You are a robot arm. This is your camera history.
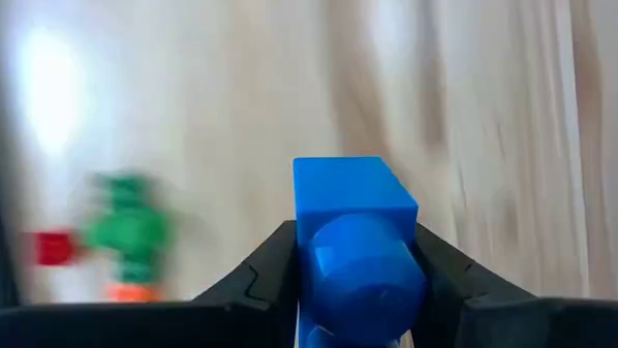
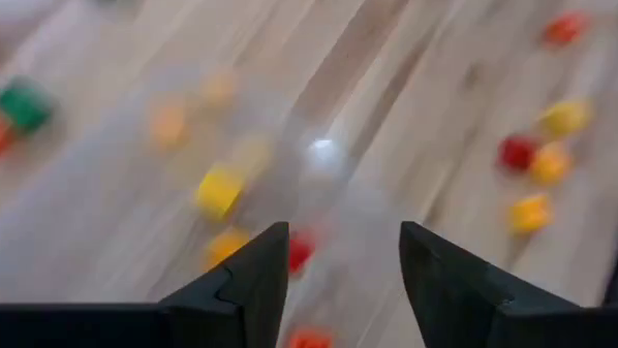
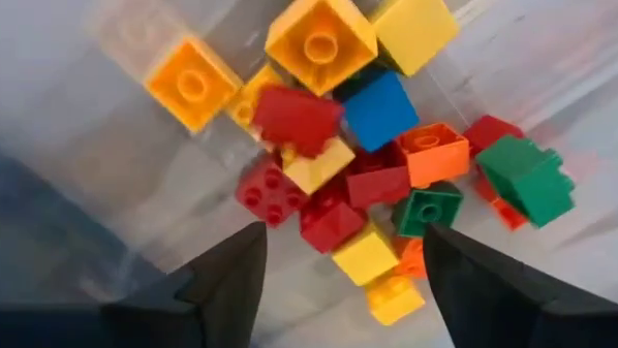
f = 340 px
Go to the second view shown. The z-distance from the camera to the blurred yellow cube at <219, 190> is 288 millimeters.
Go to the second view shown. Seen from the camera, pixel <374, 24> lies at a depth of 374 millimeters.
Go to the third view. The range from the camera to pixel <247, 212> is 219 millimeters.
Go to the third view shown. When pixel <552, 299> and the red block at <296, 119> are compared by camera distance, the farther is the red block at <296, 119>.
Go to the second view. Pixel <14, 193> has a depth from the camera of 272 millimeters.
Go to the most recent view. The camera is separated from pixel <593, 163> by 218 millimeters.
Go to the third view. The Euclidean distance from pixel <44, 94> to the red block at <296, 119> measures 139 millimeters.
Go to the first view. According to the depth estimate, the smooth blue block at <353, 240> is 73 millimeters from the camera.
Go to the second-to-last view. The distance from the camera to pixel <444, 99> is 374 millimeters.
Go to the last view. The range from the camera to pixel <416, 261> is 206 millimeters.
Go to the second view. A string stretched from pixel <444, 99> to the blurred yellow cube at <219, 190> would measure 264 millimeters.
